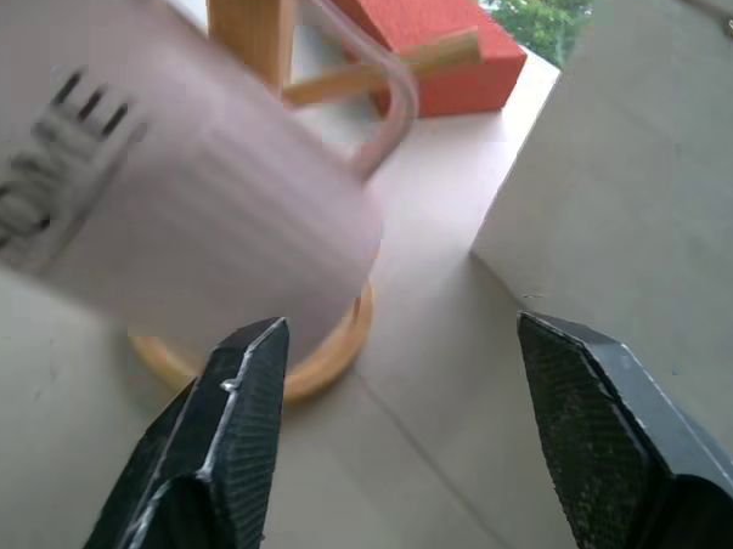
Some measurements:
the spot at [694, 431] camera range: 6.1 centimetres.
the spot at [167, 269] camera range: 11.2 centimetres.
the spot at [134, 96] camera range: 9.9 centimetres.
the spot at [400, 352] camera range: 22.6 centimetres.
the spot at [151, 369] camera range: 20.0 centimetres.
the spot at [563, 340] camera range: 8.1 centimetres.
